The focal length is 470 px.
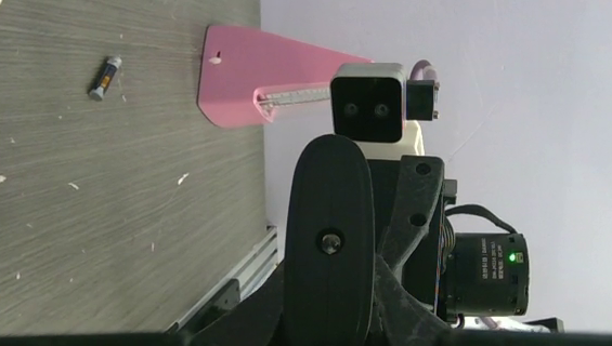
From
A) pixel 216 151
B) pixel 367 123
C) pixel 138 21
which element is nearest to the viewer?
pixel 367 123

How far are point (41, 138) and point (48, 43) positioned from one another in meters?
0.07

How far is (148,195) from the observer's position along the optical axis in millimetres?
457

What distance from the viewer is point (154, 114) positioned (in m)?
0.46

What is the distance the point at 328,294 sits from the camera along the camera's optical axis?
79 mm

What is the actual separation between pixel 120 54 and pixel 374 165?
0.27m

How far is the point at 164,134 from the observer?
1.582ft

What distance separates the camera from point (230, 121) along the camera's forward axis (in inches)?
23.38

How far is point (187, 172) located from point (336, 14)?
0.39 metres

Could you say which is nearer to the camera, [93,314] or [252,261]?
[93,314]

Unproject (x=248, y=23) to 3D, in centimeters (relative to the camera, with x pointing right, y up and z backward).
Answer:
(-8.3, 22.2, -71.4)

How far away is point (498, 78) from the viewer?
725 millimetres

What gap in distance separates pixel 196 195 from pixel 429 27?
1.469ft

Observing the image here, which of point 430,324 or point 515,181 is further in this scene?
point 515,181

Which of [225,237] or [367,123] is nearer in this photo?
[367,123]

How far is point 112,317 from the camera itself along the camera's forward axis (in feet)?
1.32

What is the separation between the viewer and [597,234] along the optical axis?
73.3 cm

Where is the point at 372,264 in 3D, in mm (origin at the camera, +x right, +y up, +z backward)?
(12, -16, -81)

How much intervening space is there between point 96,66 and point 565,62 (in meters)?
0.65

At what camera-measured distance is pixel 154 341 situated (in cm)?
3.4

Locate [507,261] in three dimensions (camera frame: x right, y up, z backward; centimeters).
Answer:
(13.2, -5.8, -29.3)

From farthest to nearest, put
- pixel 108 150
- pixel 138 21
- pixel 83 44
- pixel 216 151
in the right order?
pixel 216 151 > pixel 138 21 > pixel 108 150 > pixel 83 44

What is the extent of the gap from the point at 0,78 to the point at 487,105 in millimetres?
648
